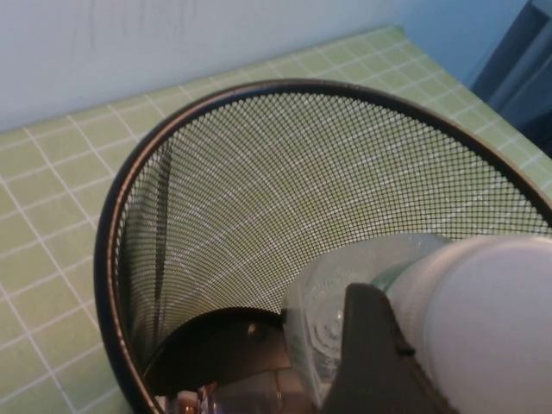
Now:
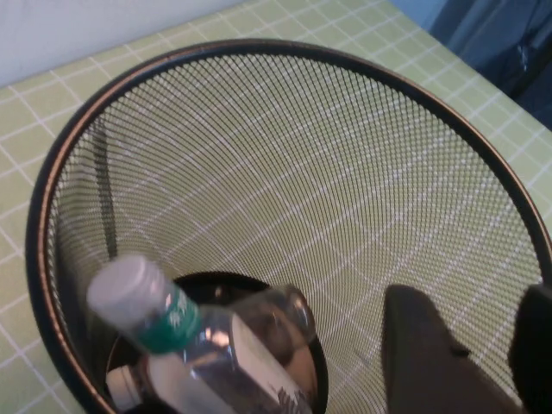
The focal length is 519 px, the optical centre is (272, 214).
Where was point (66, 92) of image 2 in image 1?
[121, 125]
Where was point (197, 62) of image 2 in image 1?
[258, 98]
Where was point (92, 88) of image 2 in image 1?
[145, 123]
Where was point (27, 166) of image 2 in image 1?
[78, 191]
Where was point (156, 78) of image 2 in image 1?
[214, 112]
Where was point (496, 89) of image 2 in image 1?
[537, 149]
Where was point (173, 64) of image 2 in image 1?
[235, 101]
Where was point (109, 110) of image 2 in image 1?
[174, 140]
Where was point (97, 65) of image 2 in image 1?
[151, 103]
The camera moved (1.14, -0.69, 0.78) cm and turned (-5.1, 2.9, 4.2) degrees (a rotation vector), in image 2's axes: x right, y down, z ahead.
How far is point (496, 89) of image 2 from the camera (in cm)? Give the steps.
In image 1: (537, 149)
Lens distortion: small
Without the rotation = (537, 149) rotated by (5.1, -2.9, -4.2) degrees = (502, 85)
Disparity in x = 502 - 496 = 6 px, too small to triangulate
Depth: about 73.0 cm
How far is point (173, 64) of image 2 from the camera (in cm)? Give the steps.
In image 1: (235, 101)
Lens distortion: small
Without the rotation = (235, 101) rotated by (5.1, -2.9, -4.2) degrees = (197, 55)
Disparity in x = 197 - 173 = 24 px
Pixels from centre = 197 - 272 = -75 px
Depth = (focal length * move right - pixels from centre * move ahead) / disparity = (519 * 1.14 - (-75) * 0.78) / 24 = (591.66 - (-58.5)) / 24 = 650.16 / 24 = 27.1 cm
